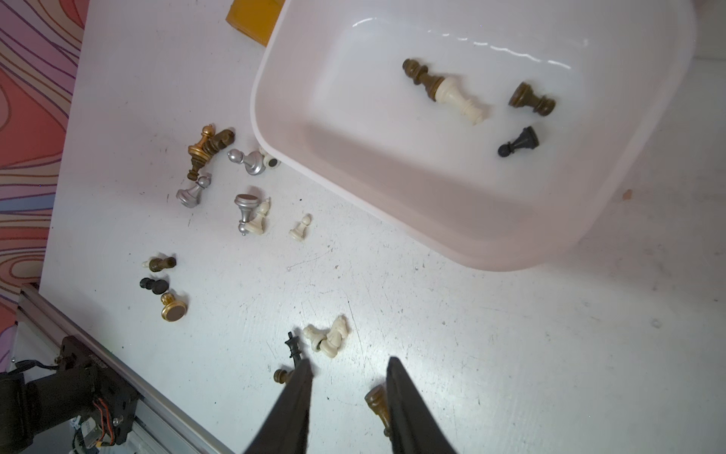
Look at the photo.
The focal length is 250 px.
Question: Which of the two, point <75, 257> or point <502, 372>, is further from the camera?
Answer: Point <75, 257>.

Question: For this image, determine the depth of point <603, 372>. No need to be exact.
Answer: 0.17 meters.

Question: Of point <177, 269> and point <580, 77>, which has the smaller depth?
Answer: Point <580, 77>.

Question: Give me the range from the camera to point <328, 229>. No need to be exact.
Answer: 0.26 meters.

